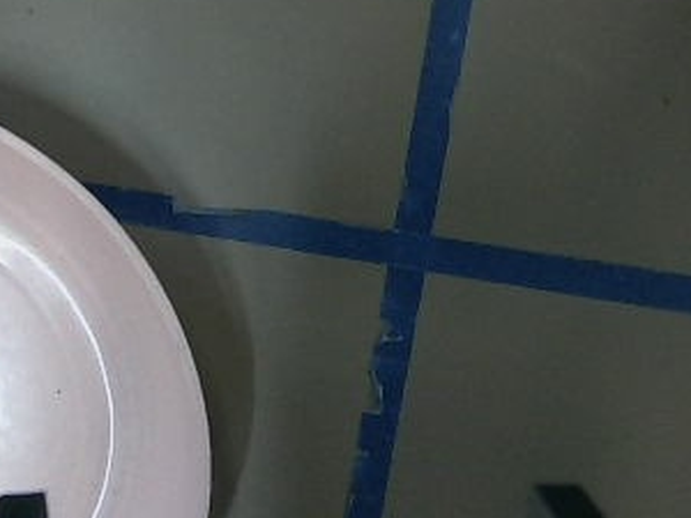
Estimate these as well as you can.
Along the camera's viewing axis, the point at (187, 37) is 276 millimeters out.
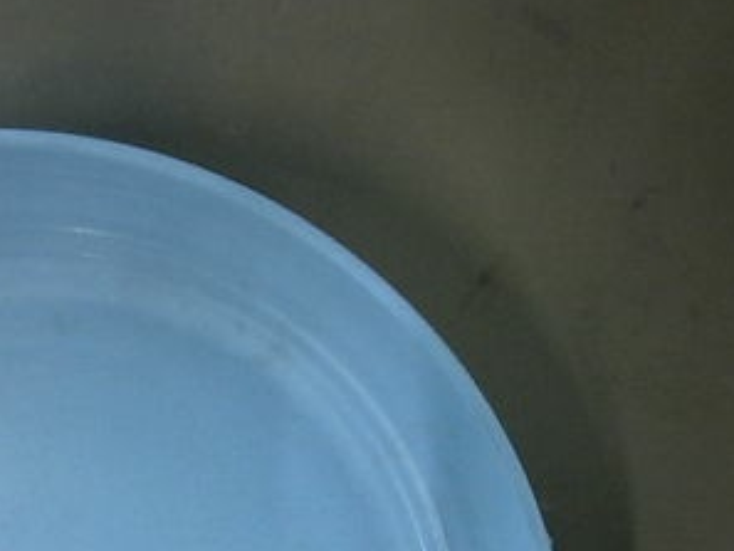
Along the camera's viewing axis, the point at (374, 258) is 222 millimeters out.
